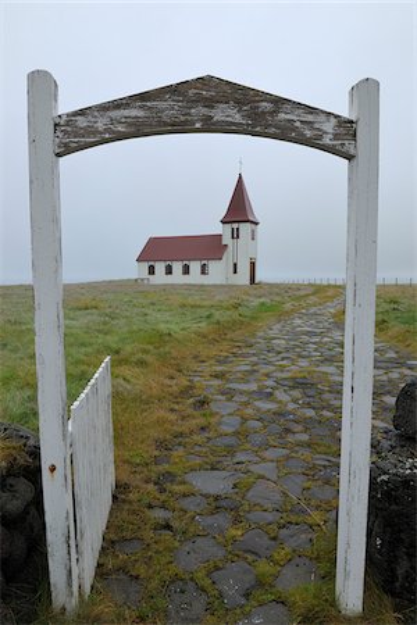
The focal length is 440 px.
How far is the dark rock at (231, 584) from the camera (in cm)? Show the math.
Edges: (226, 565), (245, 602)
True span ≈ 26.5 cm
Apparent span = √((245 − 226)² + (602 − 565)²) = 42 px
Distance from the camera = focal length × true span ÷ apparent span = 440 × 26.5 ÷ 42 = 277.6 cm
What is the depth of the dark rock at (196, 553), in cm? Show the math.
Edges: (176, 563), (219, 545)
True span ≈ 32.7 cm
Apparent span = √((219 − 176)² + (563 − 545)²) = 47 px
Distance from the camera = focal length × true span ÷ apparent span = 440 × 32.7 ÷ 47 = 306.1 cm
